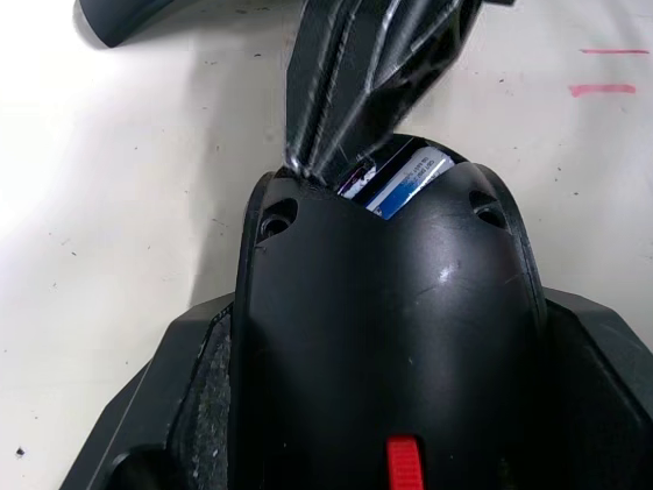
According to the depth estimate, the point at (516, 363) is 7.5 cm from the camera.
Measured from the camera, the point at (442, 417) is 7.0 cm away.
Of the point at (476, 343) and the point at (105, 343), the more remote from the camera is the point at (105, 343).
